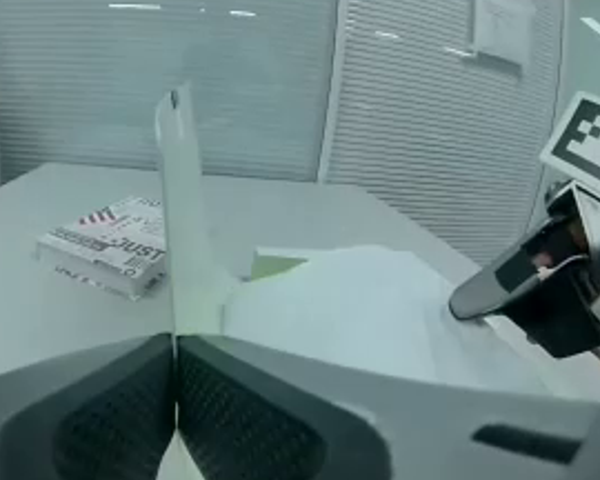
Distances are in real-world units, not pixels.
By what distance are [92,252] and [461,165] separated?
130.6 centimetres

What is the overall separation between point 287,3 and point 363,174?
599mm

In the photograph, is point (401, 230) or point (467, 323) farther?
point (401, 230)

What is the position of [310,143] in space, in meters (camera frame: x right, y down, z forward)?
(0.040, -0.299, 1.059)

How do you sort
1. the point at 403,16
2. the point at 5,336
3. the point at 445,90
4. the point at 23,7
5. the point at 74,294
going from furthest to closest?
1. the point at 445,90
2. the point at 403,16
3. the point at 23,7
4. the point at 74,294
5. the point at 5,336

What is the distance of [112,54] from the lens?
751 millimetres

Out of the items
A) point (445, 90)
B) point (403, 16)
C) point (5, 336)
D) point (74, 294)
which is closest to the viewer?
point (5, 336)

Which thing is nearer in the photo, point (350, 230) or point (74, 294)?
point (74, 294)

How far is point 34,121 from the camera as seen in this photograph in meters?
0.744

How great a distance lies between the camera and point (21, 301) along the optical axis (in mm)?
297

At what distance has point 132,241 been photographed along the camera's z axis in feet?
1.405

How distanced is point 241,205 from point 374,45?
697mm

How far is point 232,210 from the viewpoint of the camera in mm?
728

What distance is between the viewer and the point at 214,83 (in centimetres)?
88.6

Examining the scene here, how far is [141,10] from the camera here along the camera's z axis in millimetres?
727

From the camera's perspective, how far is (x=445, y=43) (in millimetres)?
1086

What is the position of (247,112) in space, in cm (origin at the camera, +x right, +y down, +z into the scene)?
(-14.0, -37.9, 95.5)

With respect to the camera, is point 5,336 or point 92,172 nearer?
point 5,336

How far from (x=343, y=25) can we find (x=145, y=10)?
0.600 m

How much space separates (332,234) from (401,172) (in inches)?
24.90

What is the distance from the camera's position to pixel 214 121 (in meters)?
0.933

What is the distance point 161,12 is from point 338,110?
622 millimetres

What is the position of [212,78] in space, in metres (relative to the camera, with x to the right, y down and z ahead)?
(-0.232, -0.466, 0.879)
